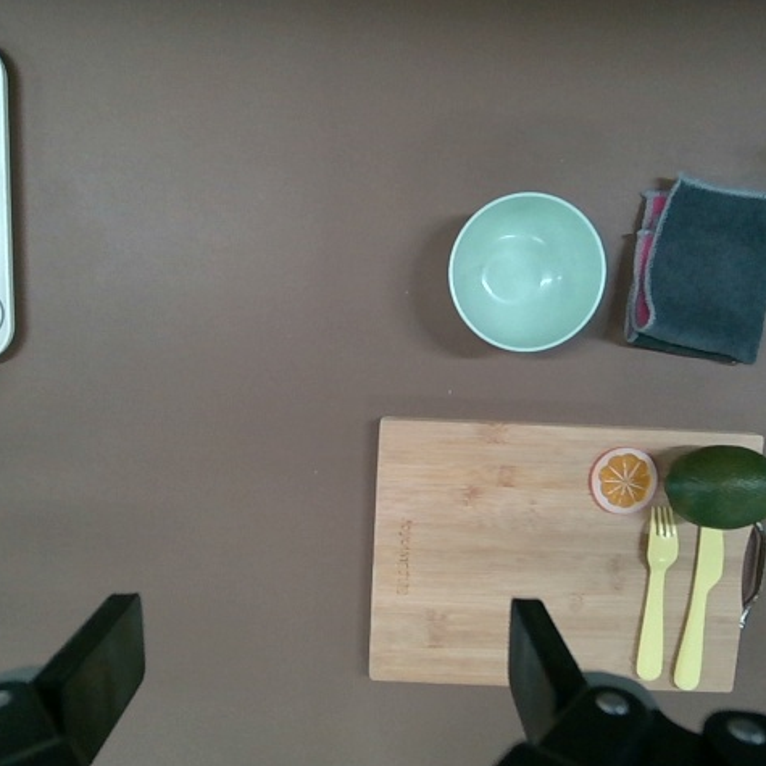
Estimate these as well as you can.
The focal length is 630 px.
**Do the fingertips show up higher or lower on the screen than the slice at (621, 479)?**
lower

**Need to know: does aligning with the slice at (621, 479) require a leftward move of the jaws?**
nope

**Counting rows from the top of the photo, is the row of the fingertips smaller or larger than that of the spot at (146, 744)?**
smaller

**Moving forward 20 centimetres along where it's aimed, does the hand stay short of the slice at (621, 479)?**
yep

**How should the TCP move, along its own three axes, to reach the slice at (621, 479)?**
right: 22.6 centimetres, down: 6.2 centimetres, forward: 36.1 centimetres

